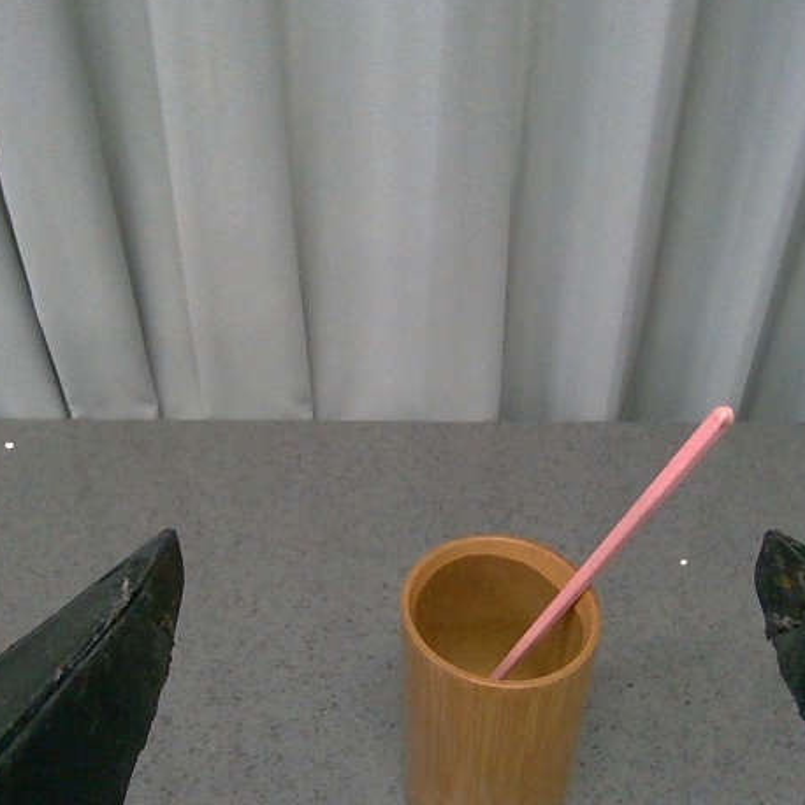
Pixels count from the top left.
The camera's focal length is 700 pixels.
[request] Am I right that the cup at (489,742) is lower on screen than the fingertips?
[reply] yes
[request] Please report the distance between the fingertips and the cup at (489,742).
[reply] 7.9 inches
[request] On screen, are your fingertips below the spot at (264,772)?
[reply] no
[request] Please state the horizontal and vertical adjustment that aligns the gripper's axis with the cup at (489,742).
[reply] right: 1.1 inches, down: 7.1 inches
